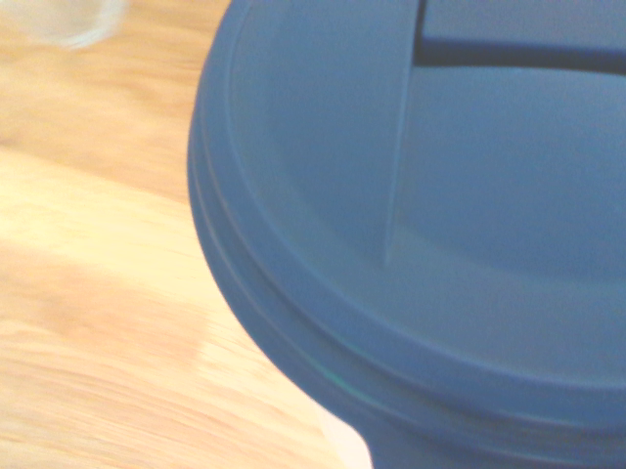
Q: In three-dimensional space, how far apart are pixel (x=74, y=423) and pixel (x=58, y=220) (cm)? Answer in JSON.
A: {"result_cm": 12.6}
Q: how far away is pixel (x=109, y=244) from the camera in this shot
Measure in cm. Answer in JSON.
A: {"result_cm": 37.4}
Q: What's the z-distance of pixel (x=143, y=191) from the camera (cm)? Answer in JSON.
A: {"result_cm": 38.0}
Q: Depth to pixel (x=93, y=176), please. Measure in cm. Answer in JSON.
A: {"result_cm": 38.0}
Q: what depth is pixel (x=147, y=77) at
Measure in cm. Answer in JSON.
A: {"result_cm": 39.2}
